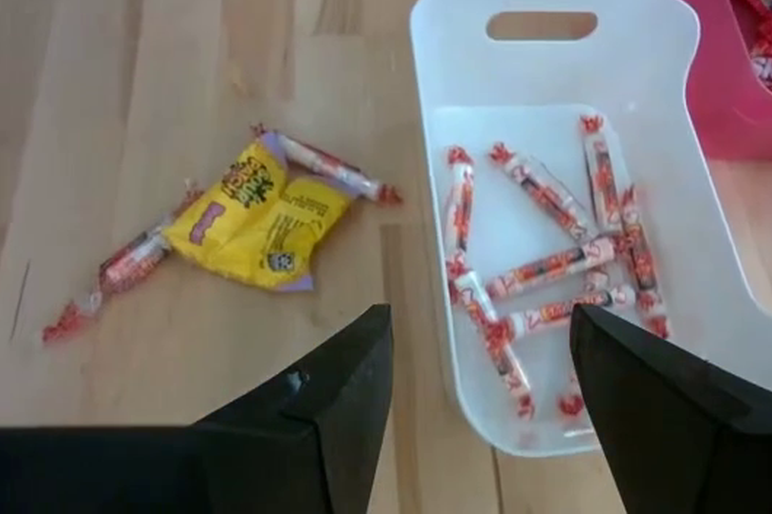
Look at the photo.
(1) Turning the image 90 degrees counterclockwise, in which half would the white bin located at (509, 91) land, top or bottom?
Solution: top
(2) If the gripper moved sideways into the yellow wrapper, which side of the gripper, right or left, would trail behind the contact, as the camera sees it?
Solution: right
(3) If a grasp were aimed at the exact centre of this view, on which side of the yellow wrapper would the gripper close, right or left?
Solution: right
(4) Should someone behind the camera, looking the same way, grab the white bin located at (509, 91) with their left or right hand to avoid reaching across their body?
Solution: right
